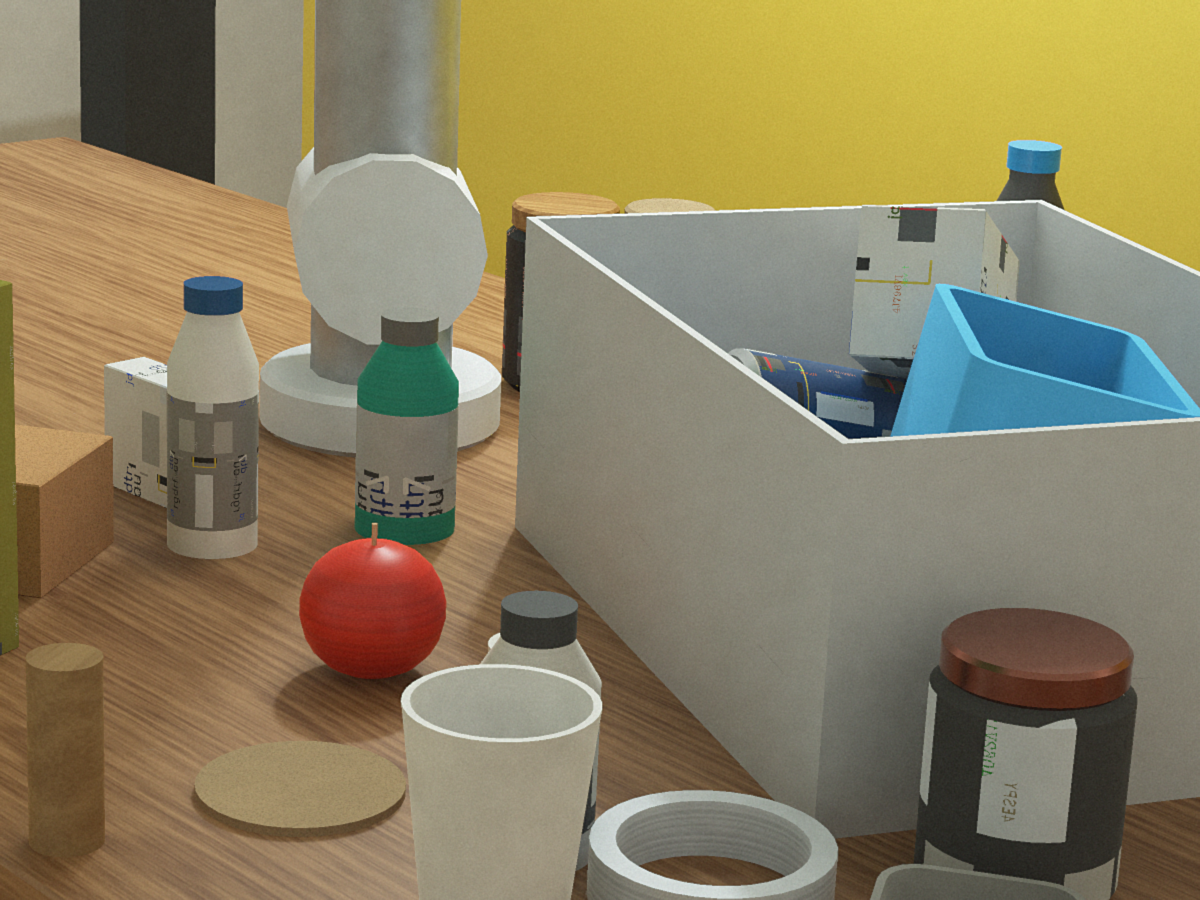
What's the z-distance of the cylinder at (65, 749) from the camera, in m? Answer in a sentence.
Seen from the camera, the cylinder at (65, 749) lies at a depth of 1.08 meters.
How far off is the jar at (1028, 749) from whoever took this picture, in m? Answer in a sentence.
The jar at (1028, 749) appears at a camera distance of 1.05 meters.
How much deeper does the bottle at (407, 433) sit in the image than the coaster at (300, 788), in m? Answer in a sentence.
Seen from the camera, the bottle at (407, 433) lies further off than the coaster at (300, 788) by about 0.29 meters.
